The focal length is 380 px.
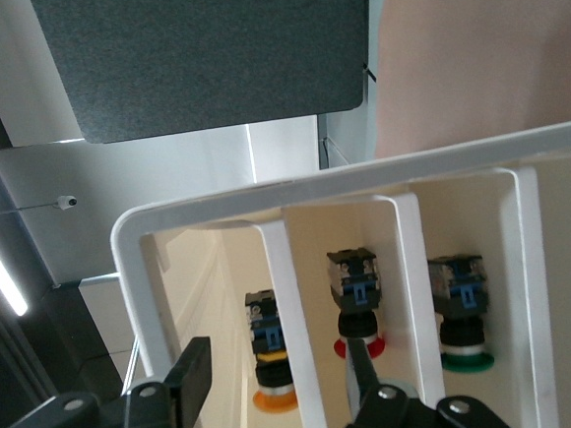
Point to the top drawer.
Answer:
(240,300)

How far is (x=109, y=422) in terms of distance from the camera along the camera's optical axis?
0.355 feet

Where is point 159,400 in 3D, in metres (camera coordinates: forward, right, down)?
(0.111, -0.037, 0.055)

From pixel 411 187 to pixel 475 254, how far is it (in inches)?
2.68

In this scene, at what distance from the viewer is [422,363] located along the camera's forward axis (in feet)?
0.654

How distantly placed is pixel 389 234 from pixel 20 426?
0.571 ft

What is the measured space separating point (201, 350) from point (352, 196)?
99 millimetres

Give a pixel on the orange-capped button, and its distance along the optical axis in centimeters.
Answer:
[271, 364], 24.9 centimeters

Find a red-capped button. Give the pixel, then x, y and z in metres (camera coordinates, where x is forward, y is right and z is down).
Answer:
(357, 315), at (0.273, 0.052, 0.074)

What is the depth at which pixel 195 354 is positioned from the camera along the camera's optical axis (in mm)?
142

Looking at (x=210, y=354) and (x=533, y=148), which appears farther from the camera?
(x=533, y=148)

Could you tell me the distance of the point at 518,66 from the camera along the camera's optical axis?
12.22 inches

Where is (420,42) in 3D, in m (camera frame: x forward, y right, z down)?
(0.464, 0.166, -0.209)

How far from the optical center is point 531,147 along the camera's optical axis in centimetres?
18.5

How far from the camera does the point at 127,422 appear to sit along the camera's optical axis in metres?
0.100

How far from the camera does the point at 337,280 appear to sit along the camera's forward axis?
0.886 feet

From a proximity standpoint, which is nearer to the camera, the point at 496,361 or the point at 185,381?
the point at 185,381

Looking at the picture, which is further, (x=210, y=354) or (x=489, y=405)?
(x=489, y=405)

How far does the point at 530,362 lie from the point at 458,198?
10.9 centimetres

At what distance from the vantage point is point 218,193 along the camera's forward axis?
0.566 ft
